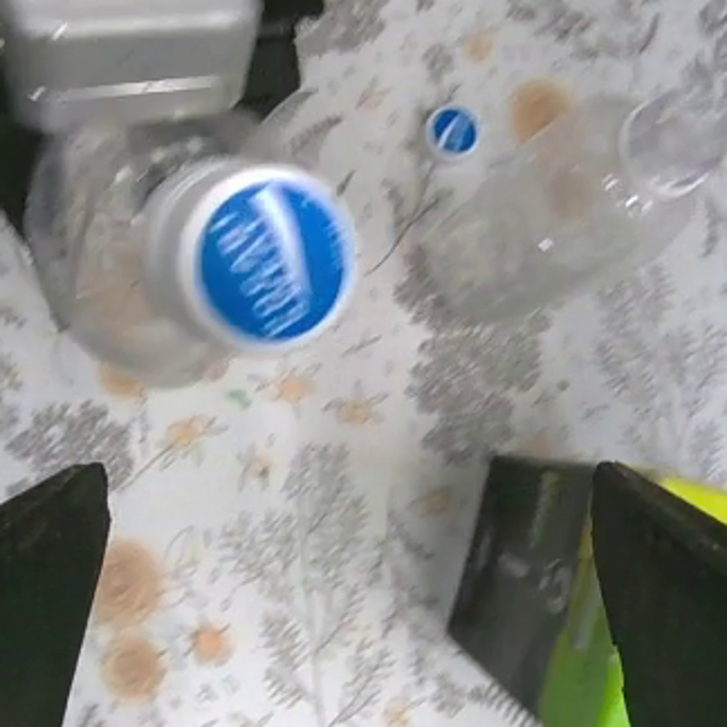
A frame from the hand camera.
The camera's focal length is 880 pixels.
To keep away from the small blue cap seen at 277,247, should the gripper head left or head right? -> Right
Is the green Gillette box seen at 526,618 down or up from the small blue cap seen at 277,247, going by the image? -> Down
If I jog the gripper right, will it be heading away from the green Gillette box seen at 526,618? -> No
